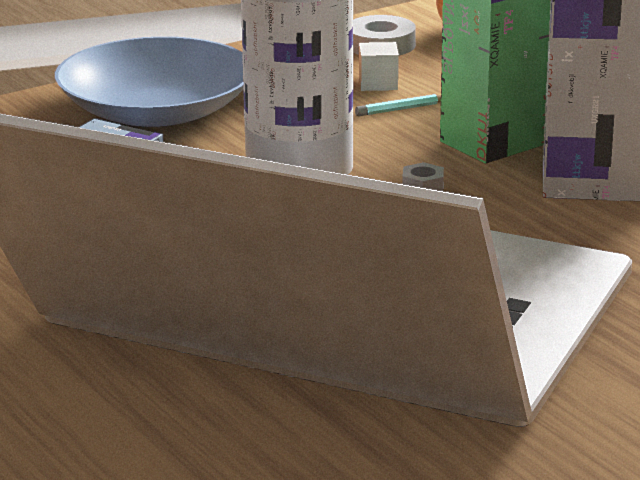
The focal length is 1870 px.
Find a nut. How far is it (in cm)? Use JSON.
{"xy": [424, 176], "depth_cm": 149.4}
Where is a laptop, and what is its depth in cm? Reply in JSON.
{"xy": [296, 270], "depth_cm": 111.4}
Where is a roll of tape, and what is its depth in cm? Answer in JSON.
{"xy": [384, 32], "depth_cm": 176.7}
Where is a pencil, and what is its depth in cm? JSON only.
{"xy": [397, 105], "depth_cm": 163.7}
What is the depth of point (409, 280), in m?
1.075
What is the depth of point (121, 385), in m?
1.219
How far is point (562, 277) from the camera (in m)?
1.326
